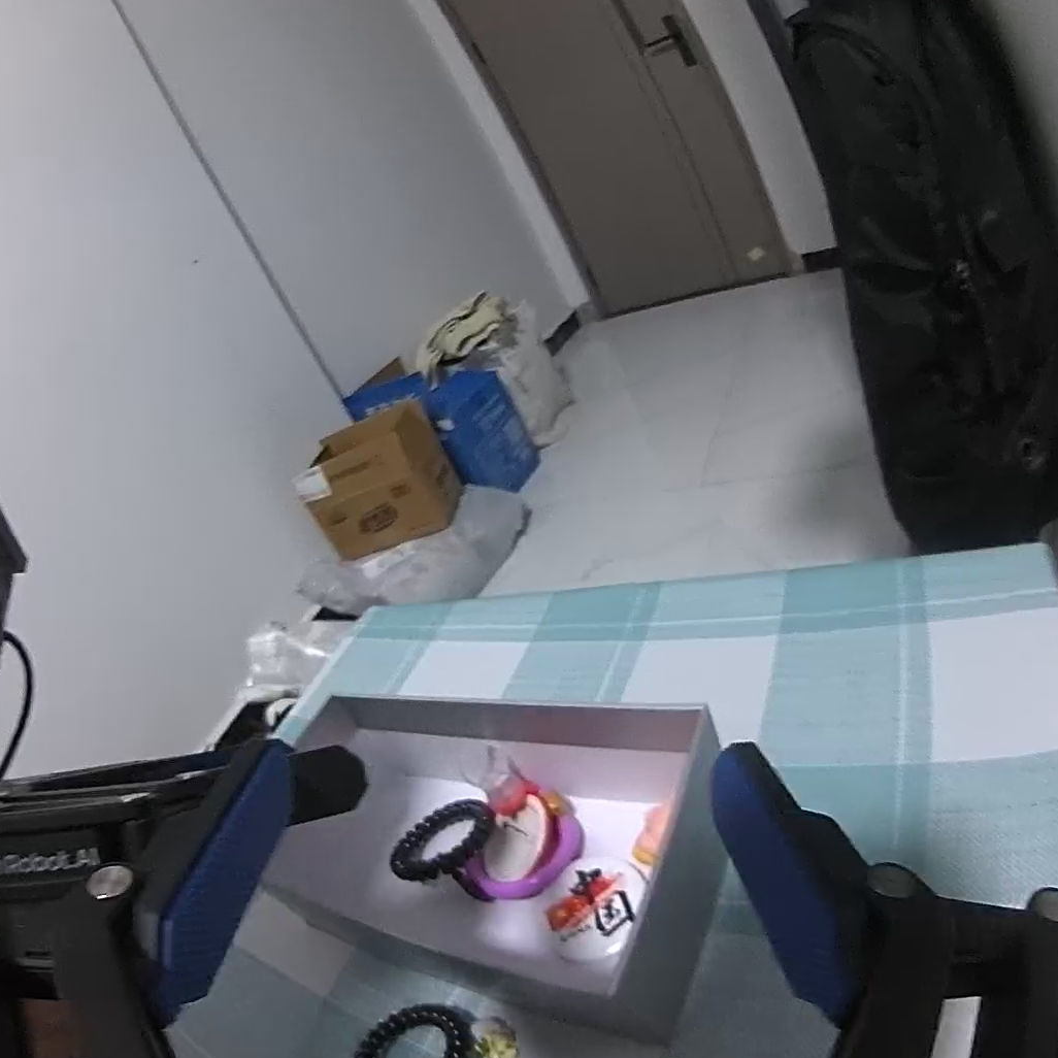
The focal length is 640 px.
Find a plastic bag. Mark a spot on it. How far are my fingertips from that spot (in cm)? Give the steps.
Where the fingertips would meet: pixel (508, 750), depth ≈ 12.9 cm
Plastic bag: pixel (450, 564), depth ≈ 118.8 cm
Forward = object depth - fingertip depth = 118.8 - 12.9 = 105.9 cm
Right of the fingertips ≈ -10.1 cm
Down from the fingertips ≈ -5.7 cm
Total distance = sqrt(forward^2 + right^2 + down^2) = sqrt(105.9^2 + (-10.1)^2 + (-5.7)^2) = 106.5 cm
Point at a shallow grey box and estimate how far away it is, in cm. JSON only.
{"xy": [617, 760], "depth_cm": 22.7}
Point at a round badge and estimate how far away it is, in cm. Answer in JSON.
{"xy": [593, 904], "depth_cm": 20.7}
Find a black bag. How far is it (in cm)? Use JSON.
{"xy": [960, 299], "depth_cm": 27.4}
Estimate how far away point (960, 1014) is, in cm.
11.5
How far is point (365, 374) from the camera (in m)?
1.50
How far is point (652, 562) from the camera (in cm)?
108.7
